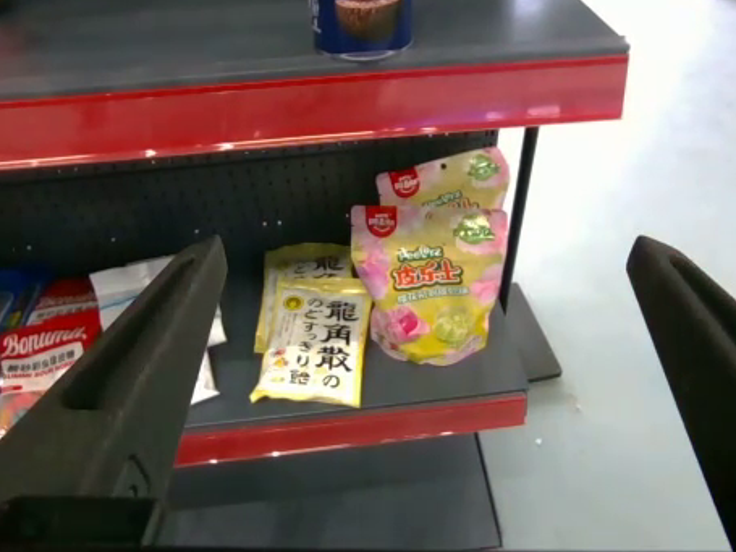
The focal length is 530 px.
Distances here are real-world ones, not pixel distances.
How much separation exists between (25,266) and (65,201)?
0.483ft

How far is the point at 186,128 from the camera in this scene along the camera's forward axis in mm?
330

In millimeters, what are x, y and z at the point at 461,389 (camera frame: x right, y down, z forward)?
(116, 140, 651)

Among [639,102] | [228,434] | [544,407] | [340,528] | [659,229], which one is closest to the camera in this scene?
[228,434]

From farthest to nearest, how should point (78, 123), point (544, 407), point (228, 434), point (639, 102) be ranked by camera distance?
point (639, 102) > point (544, 407) > point (228, 434) > point (78, 123)

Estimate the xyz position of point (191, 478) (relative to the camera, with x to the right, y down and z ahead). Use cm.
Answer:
(-33.3, 38.5, 101.8)

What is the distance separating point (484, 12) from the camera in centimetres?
38.1

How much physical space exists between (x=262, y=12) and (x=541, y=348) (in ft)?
3.623

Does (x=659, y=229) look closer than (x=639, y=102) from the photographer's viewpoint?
Yes

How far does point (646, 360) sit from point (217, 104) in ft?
4.194

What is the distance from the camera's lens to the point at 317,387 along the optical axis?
64.1cm

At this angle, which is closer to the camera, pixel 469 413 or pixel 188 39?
pixel 188 39

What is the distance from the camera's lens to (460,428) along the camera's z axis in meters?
0.651

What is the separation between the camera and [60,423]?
0.255 ft

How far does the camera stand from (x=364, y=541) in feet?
3.082

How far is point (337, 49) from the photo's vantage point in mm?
332

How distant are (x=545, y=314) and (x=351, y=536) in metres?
0.764

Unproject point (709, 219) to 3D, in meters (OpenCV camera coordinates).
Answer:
(1.077, -0.178, 1.637)

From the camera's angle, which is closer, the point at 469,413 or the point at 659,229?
the point at 469,413

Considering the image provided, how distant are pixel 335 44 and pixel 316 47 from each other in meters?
0.024

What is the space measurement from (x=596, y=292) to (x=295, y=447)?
1089mm

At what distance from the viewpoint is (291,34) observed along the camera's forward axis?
37.4 centimetres

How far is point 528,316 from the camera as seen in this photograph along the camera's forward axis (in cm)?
136.1
